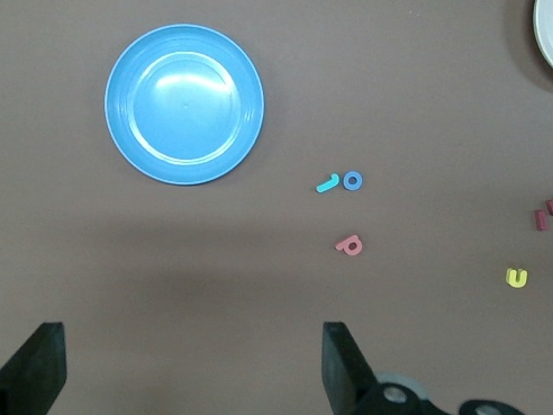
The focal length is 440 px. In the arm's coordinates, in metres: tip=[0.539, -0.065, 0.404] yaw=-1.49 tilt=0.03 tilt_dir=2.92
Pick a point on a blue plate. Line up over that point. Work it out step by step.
Blue plate: at (186, 97)
Where the gripper would land: (217, 179)
Gap right in the picture ~ -0.039 m
Gap up in the picture ~ 0.103 m
Picture right, in the arm's axes = (cos(yaw), sin(yaw)) = (cos(-1.49), sin(-1.49)) = (0.081, -0.997)
Picture up, in the arm's axes = (-sin(yaw), cos(yaw)) = (0.997, 0.081)
Move = gap right * picture right + gap up * picture up = -0.039 * (0.081, -0.997) + 0.103 * (0.997, 0.081) = (0.100, 0.047) m
Goal = tip + move = (0.539, -0.065) + (0.100, 0.047) = (0.639, -0.018) m
Distance to move = sqrt(0.100**2 + 0.047**2) = 0.110 m
Lined up before moving (within 0.02 m)? 0.110 >= 0.02, so no
